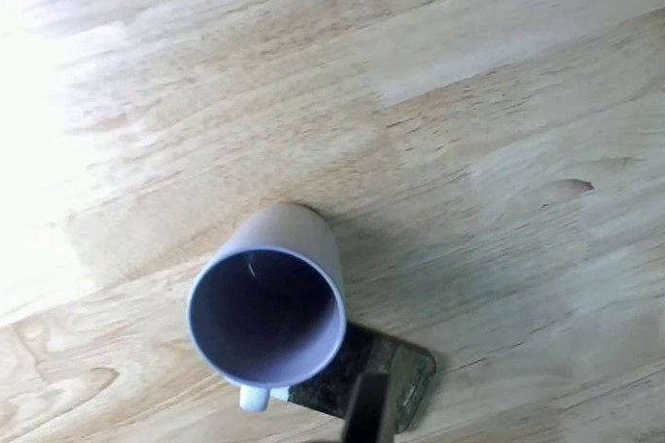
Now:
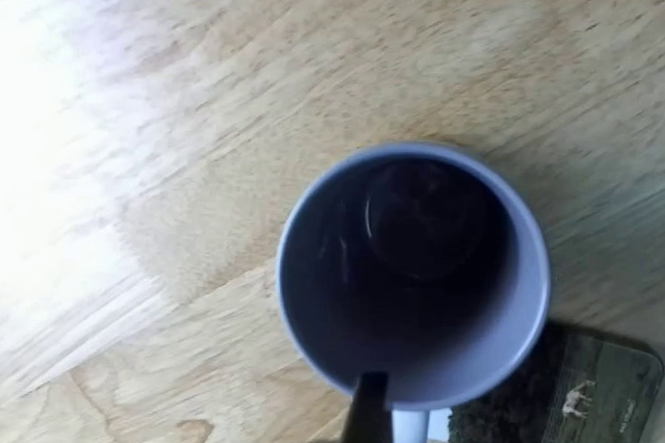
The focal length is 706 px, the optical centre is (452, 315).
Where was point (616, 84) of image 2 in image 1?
[421, 186]
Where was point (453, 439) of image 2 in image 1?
[291, 399]
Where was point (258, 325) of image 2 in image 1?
[160, 308]
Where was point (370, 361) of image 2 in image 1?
[240, 353]
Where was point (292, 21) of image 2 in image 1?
[208, 113]
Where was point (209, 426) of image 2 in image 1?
[115, 373]
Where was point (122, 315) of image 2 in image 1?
[59, 290]
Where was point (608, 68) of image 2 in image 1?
[417, 176]
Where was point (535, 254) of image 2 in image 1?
[338, 310]
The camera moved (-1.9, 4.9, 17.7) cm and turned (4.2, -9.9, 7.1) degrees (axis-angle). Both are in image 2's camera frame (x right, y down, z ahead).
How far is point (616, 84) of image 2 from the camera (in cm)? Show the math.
Match in image 1: (421, 186)
Lens distortion: small
Corrected for the turn = (421, 186) rotated by (-4.2, 9.9, -7.1) degrees = (530, 236)
Disparity in y = 236 - 84 = 152 px
Pixels from centre = 236 - 315 = -79 px
Depth = (focal length × move down - pixels from centre × move ahead) / disparity = (706 × 4.9 - (-79) × 17.7) / 152 = (3459.4 - (-1398.3)) / 152 = 4857.7 / 152 = 32.0 cm
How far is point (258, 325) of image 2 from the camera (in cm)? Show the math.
Match in image 1: (160, 308)
Lens distortion: small
Corrected for the turn = (160, 308) rotated by (-4.2, 9.9, -7.1) degrees = (298, 386)
Disparity in y = 386 - 325 = 61 px
Pixels from centre = 386 - 315 = 71 px
Depth = (focal length × move down - pixels from centre × move ahead) / disparity = (706 × 4.9 - 71 × 17.7) / 61 = (3459.4 - 1256.7) / 61 = 2202.7 / 61 = 36.1 cm
